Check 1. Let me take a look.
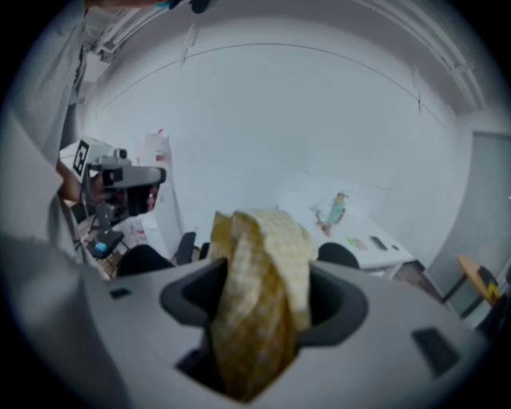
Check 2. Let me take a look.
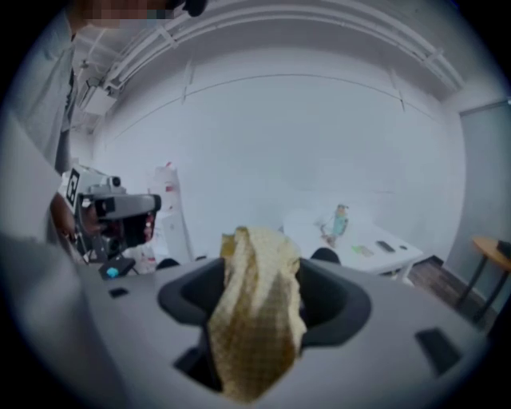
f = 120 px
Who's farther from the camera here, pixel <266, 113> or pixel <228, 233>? Pixel <228, 233>
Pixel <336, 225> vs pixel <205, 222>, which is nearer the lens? Pixel <336, 225>
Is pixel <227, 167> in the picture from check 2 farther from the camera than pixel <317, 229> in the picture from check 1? Yes
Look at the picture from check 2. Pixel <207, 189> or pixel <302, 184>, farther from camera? Pixel <207, 189>
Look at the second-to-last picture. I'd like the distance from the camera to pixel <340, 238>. Around 0.620 m
